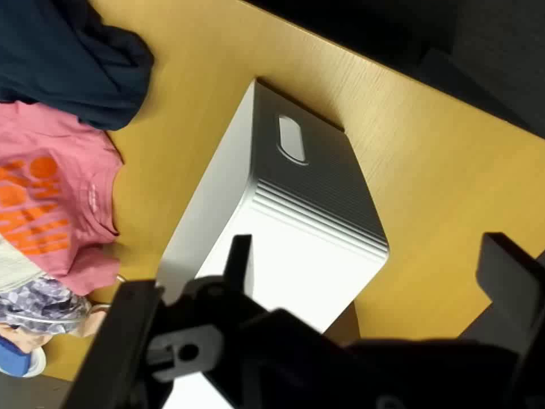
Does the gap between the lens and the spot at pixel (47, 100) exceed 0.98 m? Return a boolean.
false
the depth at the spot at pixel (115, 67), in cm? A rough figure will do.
I'd say 53 cm.
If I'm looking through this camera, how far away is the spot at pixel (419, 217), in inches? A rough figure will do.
About 27 in.
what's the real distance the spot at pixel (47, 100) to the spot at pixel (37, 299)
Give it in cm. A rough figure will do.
Looks like 32 cm.
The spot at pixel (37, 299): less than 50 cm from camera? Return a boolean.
false
